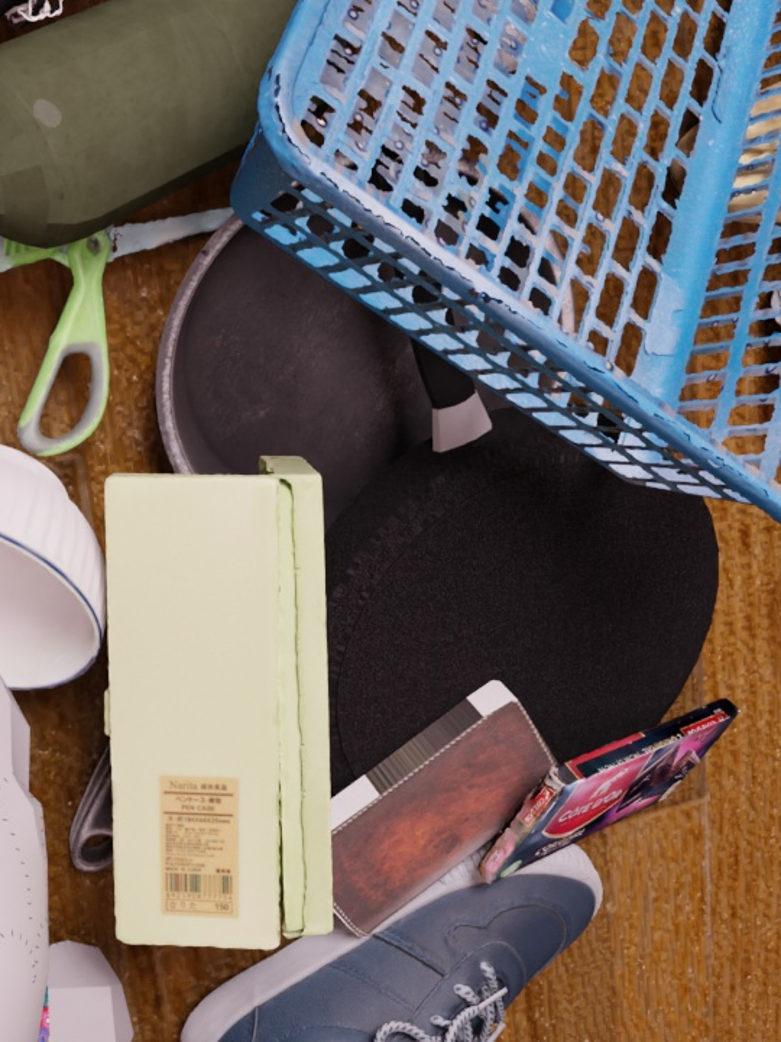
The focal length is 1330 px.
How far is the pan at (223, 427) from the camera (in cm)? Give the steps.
Edge pixels: (492, 398), (76, 869)
Actual span ≈ 27.7 cm
Apparent span = √((492 − 76)² + (869 − 398)²) = 628 px
Distance from the camera = focal length × actual span ÷ apparent span = 1330 × 27.7 ÷ 628 = 58.7 cm
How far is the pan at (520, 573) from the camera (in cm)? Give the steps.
Edge pixels: (325, 577), (720, 577)
Actual span ≈ 17.4 cm
Apparent span = 720 − 325 = 395 px
Distance from the camera = focal length × actual span ÷ apparent span = 1330 × 17.4 ÷ 395 = 58.6 cm
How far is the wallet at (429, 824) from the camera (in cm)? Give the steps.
Edge pixels: (332, 898), (542, 737)
Actual span ≈ 12.1 cm
Apparent span = √((542 − 332)² + (898 − 737)²) = 265 px
Distance from the camera = focal length × actual span ÷ apparent span = 1330 × 12.1 ÷ 265 = 60.7 cm
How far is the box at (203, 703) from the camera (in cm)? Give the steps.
Edge pixels: (209, 476), (222, 948)
Actual span ≈ 19.0 cm
Apparent span = √((222 − 209)² + (948 − 476)²) = 472 px
Distance from the camera = focal length × actual span ÷ apparent span = 1330 × 19.0 ÷ 472 = 53.5 cm
